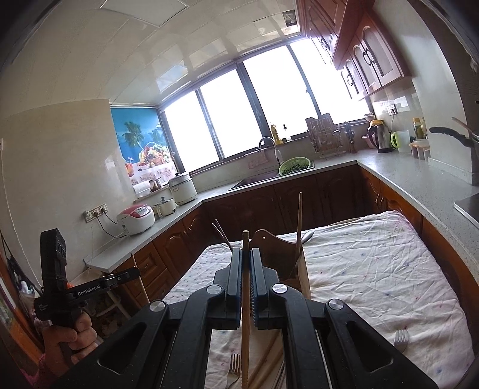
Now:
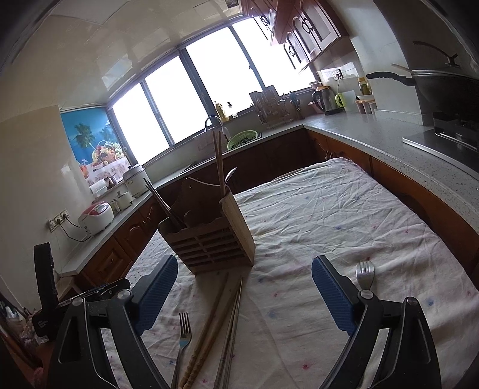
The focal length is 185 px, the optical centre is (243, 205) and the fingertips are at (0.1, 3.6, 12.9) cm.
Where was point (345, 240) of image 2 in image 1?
[391, 307]
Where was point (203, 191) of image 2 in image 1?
[274, 245]
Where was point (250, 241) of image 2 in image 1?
[308, 293]
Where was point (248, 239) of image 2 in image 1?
[307, 292]
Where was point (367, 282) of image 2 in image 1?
[401, 349]
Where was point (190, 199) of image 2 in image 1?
[261, 248]
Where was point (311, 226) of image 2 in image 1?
[364, 288]
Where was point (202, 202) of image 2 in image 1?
[272, 251]
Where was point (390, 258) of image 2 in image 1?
[422, 330]
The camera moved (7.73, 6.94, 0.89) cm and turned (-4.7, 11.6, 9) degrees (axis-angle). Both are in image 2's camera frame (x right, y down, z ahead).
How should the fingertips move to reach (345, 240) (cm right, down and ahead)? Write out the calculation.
Same point in image 1: (391, 307)
Lens distortion: too large to triangulate
Estimated depth ≈ 28.0 cm
Right of the camera ≈ 17.7 cm
Down from the camera ≈ 6.0 cm
From the fingertips = (right, down, depth) − fingertips = (17.7, 6.0, 28.0) − (0.1, 3.6, 12.9) = (17.6, 2.4, 15.1) cm
Is that point where the fingertips would close? no
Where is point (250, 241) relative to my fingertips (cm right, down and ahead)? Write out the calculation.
Same point in image 1: (308, 293)
Lens distortion: too large to triangulate
Estimated depth ≈ 36.4 cm
Right of the camera ≈ 1.5 cm
Down from the camera ≈ 7.3 cm
From the fingertips = (right, down, depth) − fingertips = (1.5, 7.3, 36.4) − (0.1, 3.6, 12.9) = (1.4, 3.7, 23.5) cm
Is that point where the fingertips would close? no
